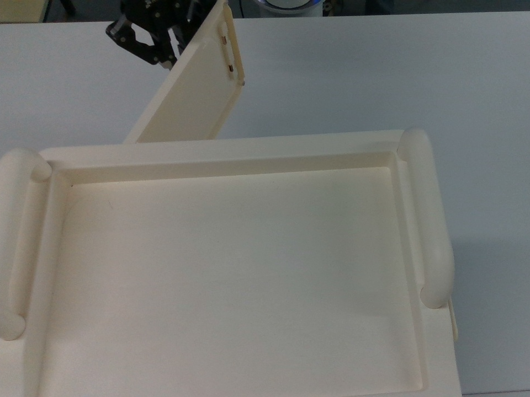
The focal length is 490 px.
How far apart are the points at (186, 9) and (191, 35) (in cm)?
3.4
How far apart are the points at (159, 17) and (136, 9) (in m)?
0.024
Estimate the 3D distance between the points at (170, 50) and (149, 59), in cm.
2.7
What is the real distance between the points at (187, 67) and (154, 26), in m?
0.088
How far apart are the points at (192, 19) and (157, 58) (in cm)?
6.8
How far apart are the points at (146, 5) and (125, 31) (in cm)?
3.7
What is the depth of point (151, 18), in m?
0.535
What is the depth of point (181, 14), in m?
0.553
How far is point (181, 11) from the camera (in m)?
0.549
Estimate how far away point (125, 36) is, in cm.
53.2
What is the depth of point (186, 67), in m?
0.629
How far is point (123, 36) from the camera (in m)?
0.531
